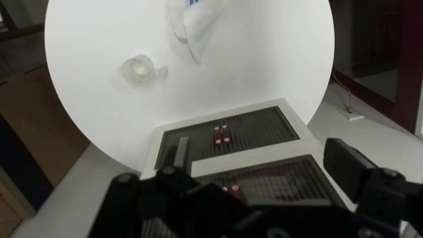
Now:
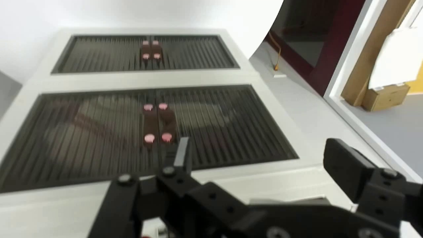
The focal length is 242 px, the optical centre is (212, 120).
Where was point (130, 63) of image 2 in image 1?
[207, 149]
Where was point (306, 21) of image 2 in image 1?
[376, 52]
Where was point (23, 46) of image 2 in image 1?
[135, 144]
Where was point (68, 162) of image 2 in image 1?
out of view
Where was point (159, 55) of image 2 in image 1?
[228, 138]
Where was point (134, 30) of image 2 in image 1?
[208, 116]
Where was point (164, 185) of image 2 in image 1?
on the gripper
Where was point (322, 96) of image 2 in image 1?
[412, 133]
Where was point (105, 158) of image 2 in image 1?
out of view
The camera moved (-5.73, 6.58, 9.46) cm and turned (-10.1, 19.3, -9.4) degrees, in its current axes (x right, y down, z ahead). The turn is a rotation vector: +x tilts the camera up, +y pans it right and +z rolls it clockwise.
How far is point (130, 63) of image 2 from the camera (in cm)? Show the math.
Match in image 1: (207, 149)
Lens distortion: small
Corrected for the turn = (207, 149) rotated by (10.1, -19.3, 9.4) degrees = (121, 98)
Disparity in y = 98 - 63 = 35 px
Pixels from centre = 98 - 120 = -22 px
Depth = (focal length · move down - pixels from centre · move ahead) / disparity = (242 · 6.58 - (-22) · 9.46) / 35 = (1592.36 - (-208.12)) / 35 = 1800.48 / 35 = 51.4 cm
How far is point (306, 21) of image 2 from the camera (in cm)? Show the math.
Match in image 1: (376, 52)
Lens distortion: small
Corrected for the turn = (376, 52) rotated by (10.1, -19.3, 9.4) degrees = (292, 37)
Disparity in y = 37 - 21 = 16 px
Pixels from centre = 37 - 120 = -83 px
Depth = (focal length · move down - pixels from centre · move ahead) / disparity = (242 · 6.58 - (-83) · 9.46) / 16 = (1592.36 - (-785.18)) / 16 = 2377.54 / 16 = 148.6 cm
